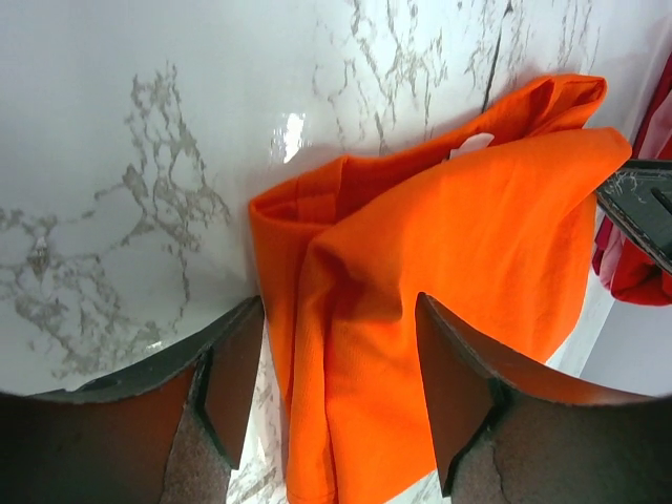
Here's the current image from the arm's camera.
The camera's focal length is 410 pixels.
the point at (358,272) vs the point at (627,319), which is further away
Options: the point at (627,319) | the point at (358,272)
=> the point at (627,319)
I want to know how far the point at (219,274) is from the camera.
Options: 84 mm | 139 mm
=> 139 mm
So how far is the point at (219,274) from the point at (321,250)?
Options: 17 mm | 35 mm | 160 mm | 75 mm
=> 35 mm
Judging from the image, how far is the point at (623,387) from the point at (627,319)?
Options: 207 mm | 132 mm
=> 132 mm
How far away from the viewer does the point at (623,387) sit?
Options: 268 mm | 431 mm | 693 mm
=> 693 mm
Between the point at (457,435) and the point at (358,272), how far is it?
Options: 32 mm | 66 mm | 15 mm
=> 66 mm
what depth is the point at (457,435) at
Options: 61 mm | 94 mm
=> 94 mm
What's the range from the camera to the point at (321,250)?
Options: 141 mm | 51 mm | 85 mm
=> 141 mm
